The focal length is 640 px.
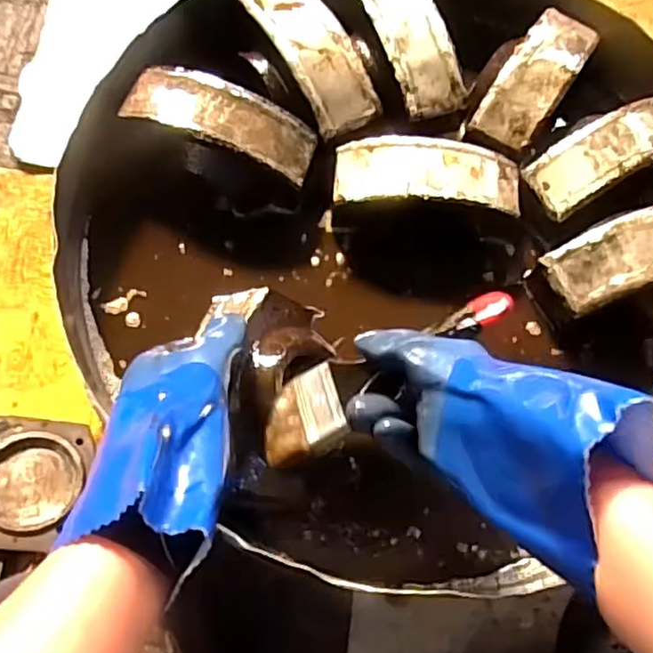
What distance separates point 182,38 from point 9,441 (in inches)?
21.70

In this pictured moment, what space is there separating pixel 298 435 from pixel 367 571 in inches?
5.11

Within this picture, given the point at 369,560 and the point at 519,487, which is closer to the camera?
the point at 519,487

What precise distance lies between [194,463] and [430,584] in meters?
0.240

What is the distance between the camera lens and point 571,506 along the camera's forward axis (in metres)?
0.318

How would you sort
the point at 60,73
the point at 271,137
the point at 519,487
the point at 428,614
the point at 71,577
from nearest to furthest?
the point at 71,577, the point at 519,487, the point at 271,137, the point at 428,614, the point at 60,73

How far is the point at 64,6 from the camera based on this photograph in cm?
112.3

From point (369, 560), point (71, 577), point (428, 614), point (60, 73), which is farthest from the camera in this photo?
point (60, 73)

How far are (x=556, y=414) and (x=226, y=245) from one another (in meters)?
0.353

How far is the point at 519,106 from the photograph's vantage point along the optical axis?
579 millimetres

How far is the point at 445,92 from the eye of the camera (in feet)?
1.922

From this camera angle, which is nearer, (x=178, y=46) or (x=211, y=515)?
(x=211, y=515)

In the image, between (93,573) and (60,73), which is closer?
(93,573)

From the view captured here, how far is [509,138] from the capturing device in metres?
0.581

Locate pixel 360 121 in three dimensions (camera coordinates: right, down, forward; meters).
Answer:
(0.031, -0.187, 0.579)

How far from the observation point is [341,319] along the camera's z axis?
562mm

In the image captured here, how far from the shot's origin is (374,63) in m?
0.597

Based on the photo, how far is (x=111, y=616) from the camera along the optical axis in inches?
12.38

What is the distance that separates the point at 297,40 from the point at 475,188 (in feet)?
0.680

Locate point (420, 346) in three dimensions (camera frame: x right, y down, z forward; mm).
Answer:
(62, 13, 421)

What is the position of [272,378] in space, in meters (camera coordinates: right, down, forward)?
(-0.041, 0.039, 0.487)

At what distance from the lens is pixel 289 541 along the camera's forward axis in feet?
1.633

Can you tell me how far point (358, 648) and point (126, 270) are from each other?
1.705 feet
